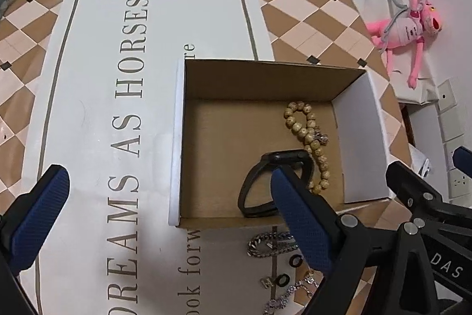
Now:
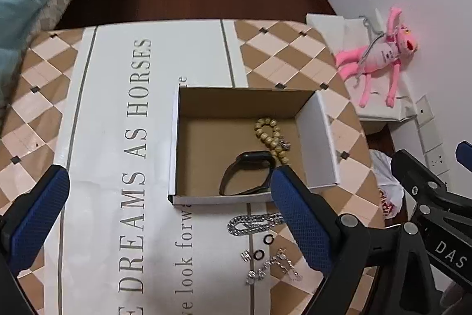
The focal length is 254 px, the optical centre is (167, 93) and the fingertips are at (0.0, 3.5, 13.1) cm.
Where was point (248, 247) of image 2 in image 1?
[270, 271]
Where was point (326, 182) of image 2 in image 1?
[375, 193]
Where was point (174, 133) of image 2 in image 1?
[179, 122]
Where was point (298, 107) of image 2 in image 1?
[338, 89]
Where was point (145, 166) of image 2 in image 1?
[139, 167]
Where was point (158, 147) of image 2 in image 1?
[156, 140]
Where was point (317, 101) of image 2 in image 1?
[369, 85]
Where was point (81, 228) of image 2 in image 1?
[60, 246]
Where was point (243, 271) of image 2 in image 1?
[261, 299]
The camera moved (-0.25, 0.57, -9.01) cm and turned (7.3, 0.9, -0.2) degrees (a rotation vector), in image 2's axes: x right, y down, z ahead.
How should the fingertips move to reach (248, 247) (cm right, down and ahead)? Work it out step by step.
Match in image 1: (270, 271)
Lens distortion: too large to triangulate
Depth by eye: about 24.7 cm
Right of the camera: about 9.4 cm
Down from the camera: about 17.9 cm
From the fingertips = (right, down, depth) - fingertips = (9.4, 17.9, 24.7) - (0.0, 3.5, 13.1) = (9.4, 14.4, 11.6) cm
Is that point where the fingertips would close? no
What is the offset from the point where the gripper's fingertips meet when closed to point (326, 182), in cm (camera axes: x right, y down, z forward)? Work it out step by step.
Match in image 1: (375, 193)
Lens distortion: too large to triangulate
Depth by eye: about 23.4 cm
Right of the camera: about 18.0 cm
Down from the camera: about 10.1 cm
From the fingertips = (right, down, depth) - fingertips = (18.0, 10.1, 23.4) - (0.0, 3.5, 13.1) = (18.0, 6.6, 10.3) cm
Is that point where the fingertips would close? no
